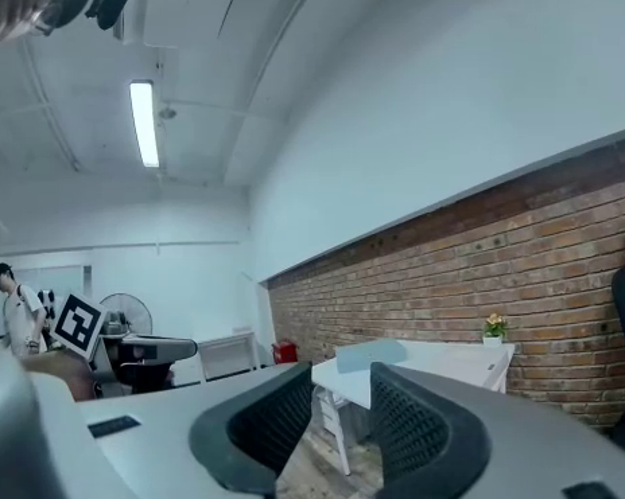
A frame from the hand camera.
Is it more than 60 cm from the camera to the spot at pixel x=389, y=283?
yes
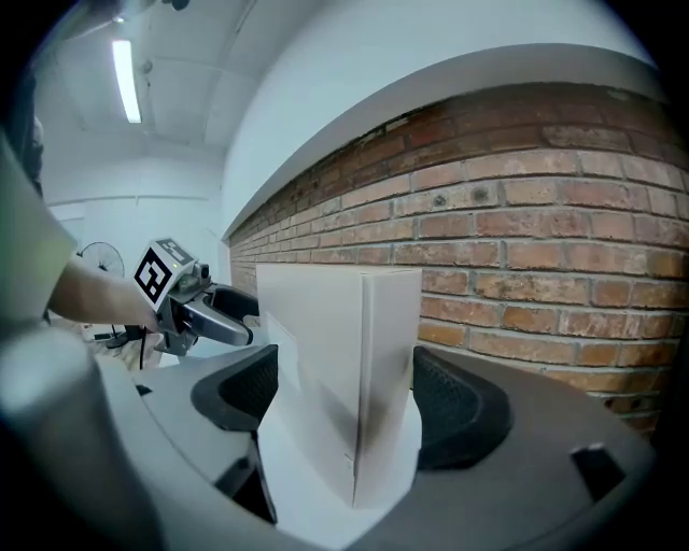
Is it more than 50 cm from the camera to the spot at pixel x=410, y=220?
no
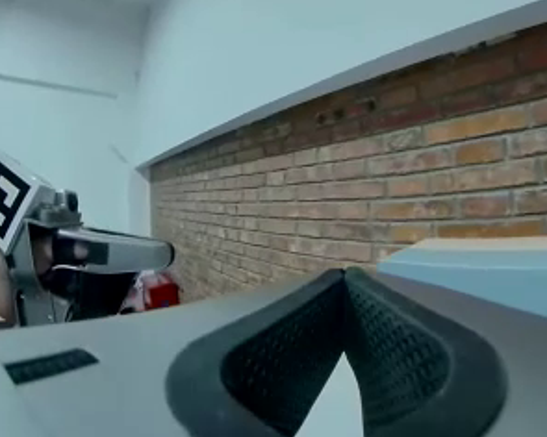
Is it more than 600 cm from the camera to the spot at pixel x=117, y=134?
no
